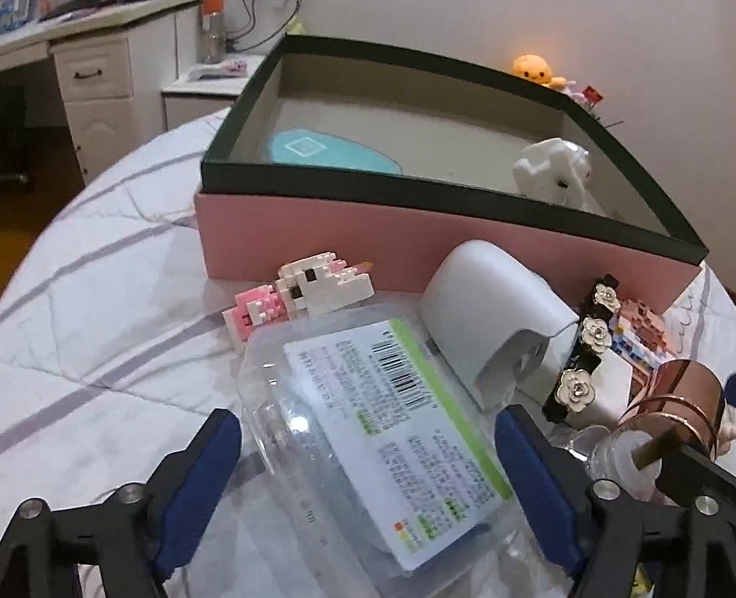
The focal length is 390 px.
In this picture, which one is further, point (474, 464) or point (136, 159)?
point (136, 159)

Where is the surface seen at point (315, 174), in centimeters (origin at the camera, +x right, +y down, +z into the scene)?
(-1.9, -4.5, 13.5)

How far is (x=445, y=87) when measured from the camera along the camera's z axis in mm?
315

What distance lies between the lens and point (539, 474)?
0.258 feet

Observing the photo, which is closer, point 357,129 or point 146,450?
point 146,450

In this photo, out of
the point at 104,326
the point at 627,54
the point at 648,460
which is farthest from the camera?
the point at 627,54

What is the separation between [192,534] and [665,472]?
0.450 feet

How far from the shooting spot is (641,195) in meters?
0.230

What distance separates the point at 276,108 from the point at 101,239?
17.7cm

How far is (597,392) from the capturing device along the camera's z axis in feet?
0.459

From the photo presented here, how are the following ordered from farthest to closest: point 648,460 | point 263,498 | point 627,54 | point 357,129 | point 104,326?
point 627,54
point 357,129
point 104,326
point 263,498
point 648,460

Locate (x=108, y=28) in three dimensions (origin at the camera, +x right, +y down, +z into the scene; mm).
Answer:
(-668, -710, 648)

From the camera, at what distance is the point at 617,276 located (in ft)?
0.593

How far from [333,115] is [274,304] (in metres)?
0.215

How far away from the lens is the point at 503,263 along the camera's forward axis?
0.140m

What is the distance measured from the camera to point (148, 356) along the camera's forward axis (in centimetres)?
13.3

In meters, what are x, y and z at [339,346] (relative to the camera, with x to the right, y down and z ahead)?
(-0.009, 0.014, 0.118)

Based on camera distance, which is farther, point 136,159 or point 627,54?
point 627,54

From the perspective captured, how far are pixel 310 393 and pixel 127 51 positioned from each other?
1098 millimetres

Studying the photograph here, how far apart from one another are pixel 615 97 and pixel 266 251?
5.088 ft

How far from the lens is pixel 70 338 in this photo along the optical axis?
12.8 cm

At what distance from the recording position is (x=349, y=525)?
0.290 ft

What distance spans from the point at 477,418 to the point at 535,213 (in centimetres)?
8.8
